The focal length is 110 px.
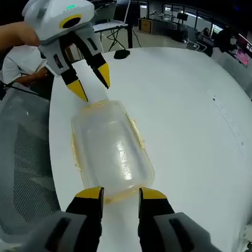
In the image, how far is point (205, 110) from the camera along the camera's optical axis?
0.991 feet

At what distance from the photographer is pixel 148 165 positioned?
22.5cm

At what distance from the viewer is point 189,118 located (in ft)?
0.937

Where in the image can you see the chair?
(13, 167)

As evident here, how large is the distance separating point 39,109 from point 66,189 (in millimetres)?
281

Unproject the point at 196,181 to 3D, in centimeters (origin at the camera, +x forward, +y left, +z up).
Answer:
(20.0, -16.9, -12.5)

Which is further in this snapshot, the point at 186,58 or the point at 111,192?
the point at 186,58

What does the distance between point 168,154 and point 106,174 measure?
145 millimetres

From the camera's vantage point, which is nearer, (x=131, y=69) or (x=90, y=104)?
(x=90, y=104)

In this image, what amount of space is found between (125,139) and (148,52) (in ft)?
1.739

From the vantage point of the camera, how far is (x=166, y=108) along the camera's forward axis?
30.3cm

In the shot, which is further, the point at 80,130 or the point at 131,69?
the point at 131,69

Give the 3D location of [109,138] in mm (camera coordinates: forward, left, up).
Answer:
(258, 38, -30)

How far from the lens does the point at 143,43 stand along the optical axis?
2253mm

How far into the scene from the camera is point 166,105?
30.9cm

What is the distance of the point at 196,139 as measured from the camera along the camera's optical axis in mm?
252

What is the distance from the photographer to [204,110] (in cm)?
30.1

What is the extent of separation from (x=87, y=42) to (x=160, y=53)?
1.766 ft
